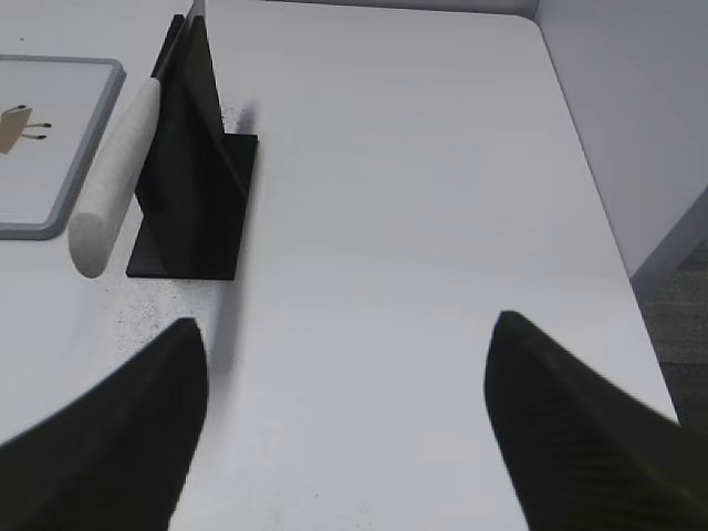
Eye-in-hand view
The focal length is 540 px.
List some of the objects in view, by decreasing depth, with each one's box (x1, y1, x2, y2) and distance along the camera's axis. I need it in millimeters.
gray rectangular tray: [0, 55, 125, 240]; 500 mm
black metal bookend: [126, 15, 258, 280]; 385 mm
white cylindrical tube: [67, 77, 160, 278]; 255 mm

